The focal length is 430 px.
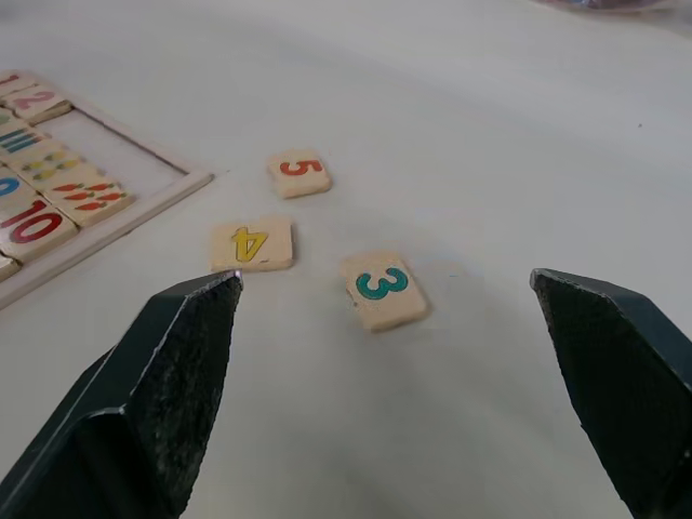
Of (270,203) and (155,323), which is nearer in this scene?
(155,323)

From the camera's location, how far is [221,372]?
87mm

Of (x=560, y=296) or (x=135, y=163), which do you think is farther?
(x=135, y=163)

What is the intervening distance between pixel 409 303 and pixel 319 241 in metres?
0.051

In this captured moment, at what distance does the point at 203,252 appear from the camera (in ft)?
0.603

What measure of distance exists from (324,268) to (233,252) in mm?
40

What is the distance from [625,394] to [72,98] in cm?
32.5

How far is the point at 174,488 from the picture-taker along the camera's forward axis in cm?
6.5

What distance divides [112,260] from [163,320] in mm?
131

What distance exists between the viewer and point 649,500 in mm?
64

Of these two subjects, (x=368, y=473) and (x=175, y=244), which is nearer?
(x=368, y=473)

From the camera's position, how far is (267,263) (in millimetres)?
175

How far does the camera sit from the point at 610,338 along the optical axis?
2.87 inches

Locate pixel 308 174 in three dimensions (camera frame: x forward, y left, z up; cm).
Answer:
(21.7, 1.8, 4.2)

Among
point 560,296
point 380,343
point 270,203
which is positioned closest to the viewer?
point 560,296

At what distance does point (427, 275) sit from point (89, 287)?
13.8 centimetres

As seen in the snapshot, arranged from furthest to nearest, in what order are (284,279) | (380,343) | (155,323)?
(284,279) → (380,343) → (155,323)

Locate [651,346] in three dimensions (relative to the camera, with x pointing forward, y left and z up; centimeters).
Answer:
(6.4, -4.7, -1.4)

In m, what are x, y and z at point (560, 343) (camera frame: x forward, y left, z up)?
(0.090, -0.047, -0.019)

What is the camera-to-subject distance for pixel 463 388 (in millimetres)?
139

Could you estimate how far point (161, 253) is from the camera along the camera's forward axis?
183mm

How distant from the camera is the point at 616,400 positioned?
71 mm
